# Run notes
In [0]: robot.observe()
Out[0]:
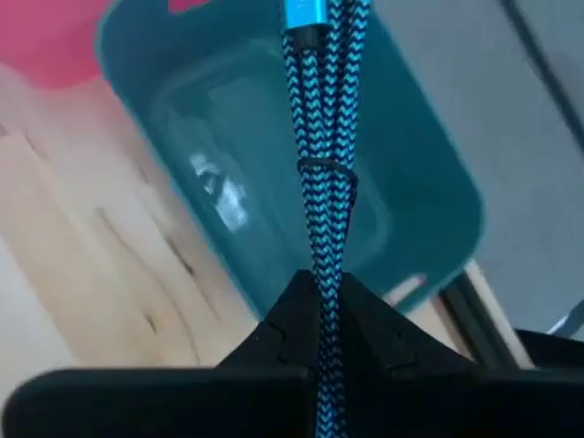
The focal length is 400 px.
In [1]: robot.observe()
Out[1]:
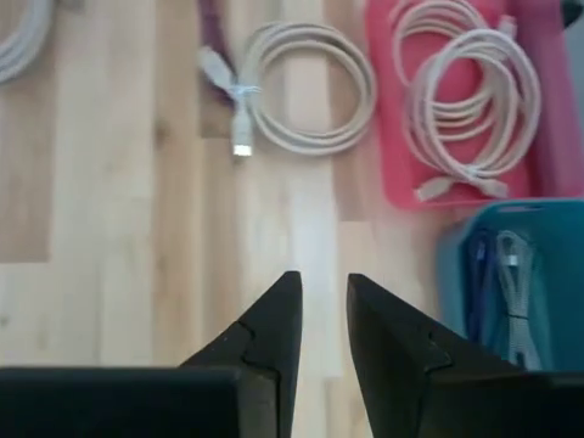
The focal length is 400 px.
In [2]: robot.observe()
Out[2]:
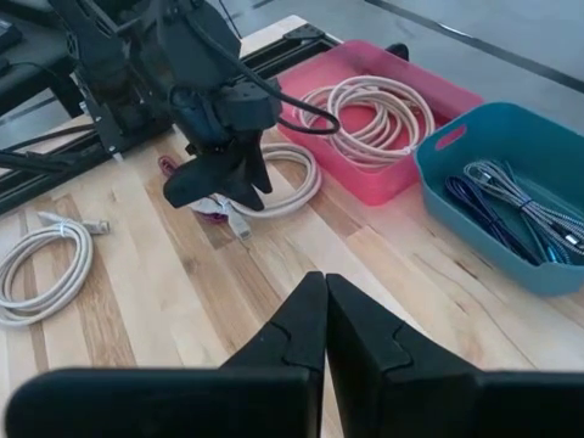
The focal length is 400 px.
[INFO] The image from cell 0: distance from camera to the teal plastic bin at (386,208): 271mm
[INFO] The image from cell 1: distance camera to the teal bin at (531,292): 409mm
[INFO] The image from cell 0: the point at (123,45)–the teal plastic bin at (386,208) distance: 184mm
